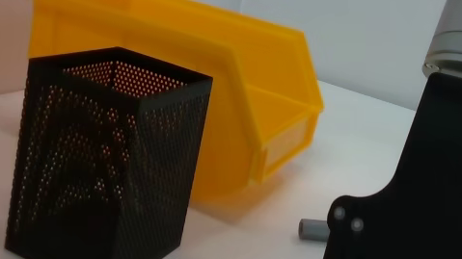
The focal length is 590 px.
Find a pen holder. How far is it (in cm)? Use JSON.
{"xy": [114, 117], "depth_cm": 28.7}
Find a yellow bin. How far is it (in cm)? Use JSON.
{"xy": [266, 104], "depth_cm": 51.6}
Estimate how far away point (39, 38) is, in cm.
45.0
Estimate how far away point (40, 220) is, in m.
0.310
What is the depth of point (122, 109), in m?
0.285
